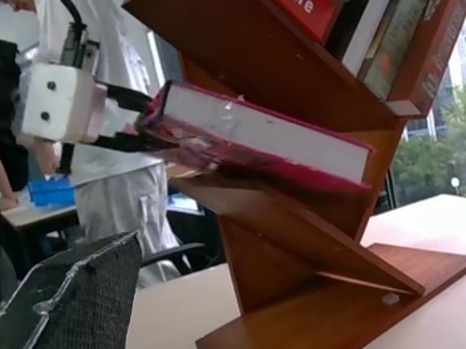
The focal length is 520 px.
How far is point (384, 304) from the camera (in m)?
0.483
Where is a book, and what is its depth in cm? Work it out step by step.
Position in the image: (422, 68)
Endpoints: (426, 7), (462, 21)
Span in the image = √((462 - 426)² + (21 - 7)²) = 39 px
Physical span ≈ 3.3 cm
Depth = focal length × physical span / span in the image = 520 × 3.3 / 39 = 44.0 cm
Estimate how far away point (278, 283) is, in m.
0.570
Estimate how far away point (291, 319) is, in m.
0.507
